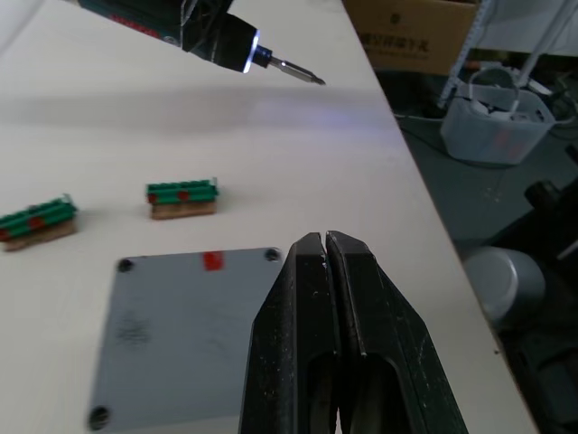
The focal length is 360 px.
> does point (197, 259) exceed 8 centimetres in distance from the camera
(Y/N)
Y.
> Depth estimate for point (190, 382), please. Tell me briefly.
About 13.0 centimetres.
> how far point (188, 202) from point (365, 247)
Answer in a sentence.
They're about 19.2 centimetres apart.
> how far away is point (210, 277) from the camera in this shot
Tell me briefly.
Around 16.0 centimetres.
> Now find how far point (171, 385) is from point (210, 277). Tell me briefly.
Around 4.7 centimetres.
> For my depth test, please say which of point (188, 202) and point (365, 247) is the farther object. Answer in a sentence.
The farther one is point (188, 202).
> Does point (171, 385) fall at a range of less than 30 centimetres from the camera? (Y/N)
Y.
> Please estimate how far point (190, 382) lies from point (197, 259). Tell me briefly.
Somewhere around 5.4 centimetres.
